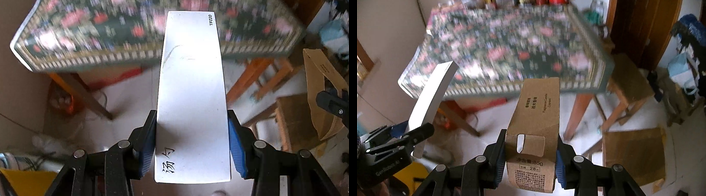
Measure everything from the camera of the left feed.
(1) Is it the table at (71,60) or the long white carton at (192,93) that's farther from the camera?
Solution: The table.
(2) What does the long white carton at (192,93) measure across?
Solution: About 0.048 meters.
